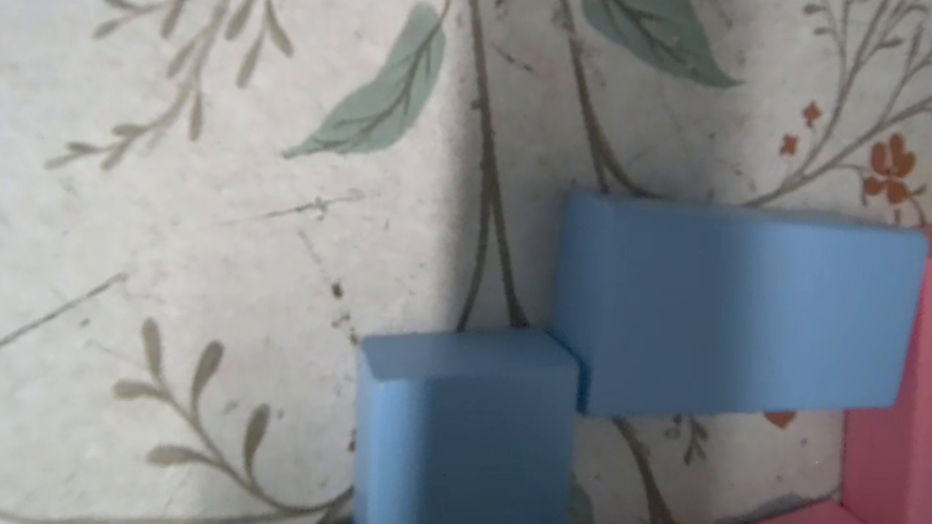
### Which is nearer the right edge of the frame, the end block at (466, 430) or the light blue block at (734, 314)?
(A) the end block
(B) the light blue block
(B) the light blue block

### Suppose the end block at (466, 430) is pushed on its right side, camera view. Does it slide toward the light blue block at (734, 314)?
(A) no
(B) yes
(A) no

